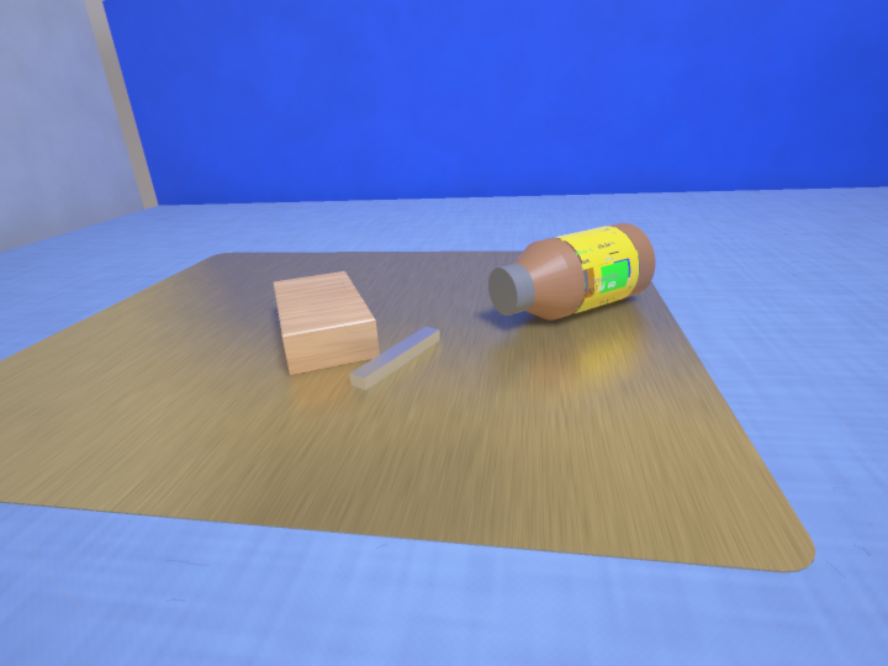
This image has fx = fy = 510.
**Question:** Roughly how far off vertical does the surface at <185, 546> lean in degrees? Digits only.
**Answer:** 90

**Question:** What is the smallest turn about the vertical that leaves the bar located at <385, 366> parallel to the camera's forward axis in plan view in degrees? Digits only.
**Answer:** 35

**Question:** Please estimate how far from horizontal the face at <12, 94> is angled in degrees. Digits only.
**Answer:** 90

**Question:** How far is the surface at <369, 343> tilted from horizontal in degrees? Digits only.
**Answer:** 90

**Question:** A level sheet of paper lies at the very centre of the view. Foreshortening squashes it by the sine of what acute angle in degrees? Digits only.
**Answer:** 24

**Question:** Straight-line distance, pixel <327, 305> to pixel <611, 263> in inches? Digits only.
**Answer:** 7.0

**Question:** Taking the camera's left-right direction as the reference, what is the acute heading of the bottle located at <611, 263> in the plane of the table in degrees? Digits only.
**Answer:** 30

